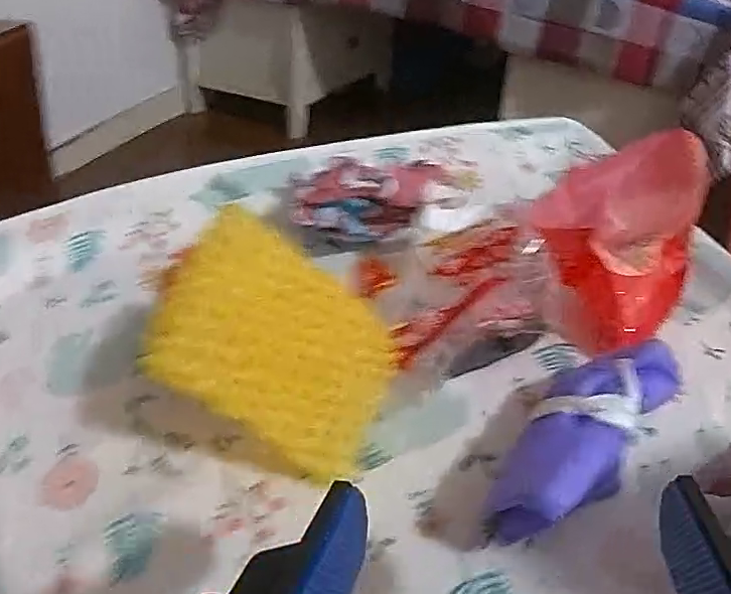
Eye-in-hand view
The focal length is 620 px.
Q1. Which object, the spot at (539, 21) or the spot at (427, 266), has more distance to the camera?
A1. spot at (539, 21)

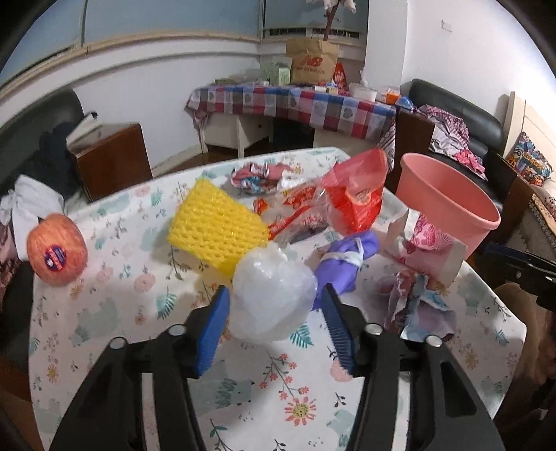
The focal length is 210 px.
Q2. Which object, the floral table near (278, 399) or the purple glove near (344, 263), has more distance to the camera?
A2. purple glove

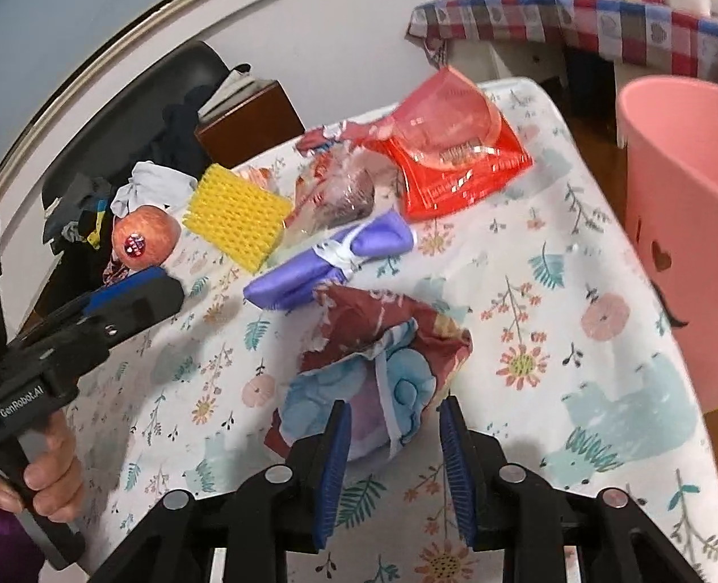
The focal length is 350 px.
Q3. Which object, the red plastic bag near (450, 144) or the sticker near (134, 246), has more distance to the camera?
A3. sticker

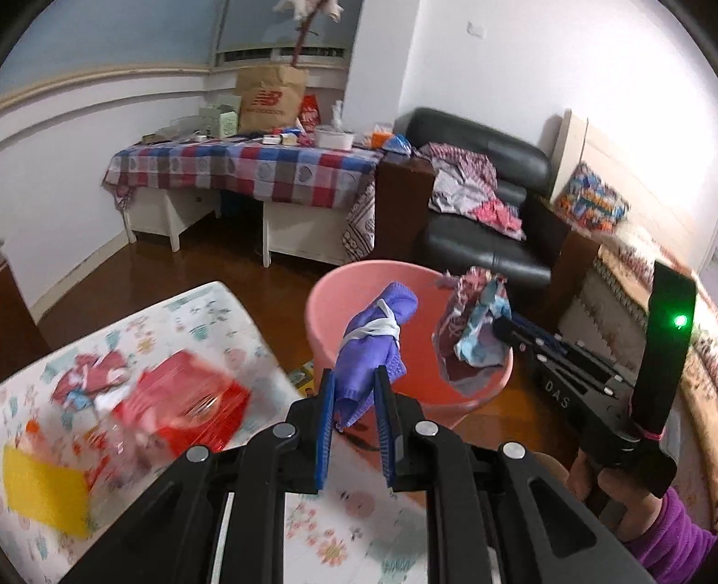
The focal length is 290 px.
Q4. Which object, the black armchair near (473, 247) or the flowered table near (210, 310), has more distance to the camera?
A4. black armchair

